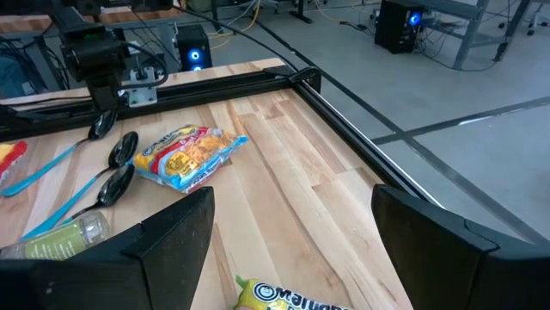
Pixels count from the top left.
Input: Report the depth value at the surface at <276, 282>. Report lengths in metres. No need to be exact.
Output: 0.3 m
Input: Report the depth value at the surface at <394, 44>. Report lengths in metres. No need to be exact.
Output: 3.2 m
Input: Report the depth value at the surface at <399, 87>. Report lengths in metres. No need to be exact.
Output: 2.5 m
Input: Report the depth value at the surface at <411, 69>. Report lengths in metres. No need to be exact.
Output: 2.8 m
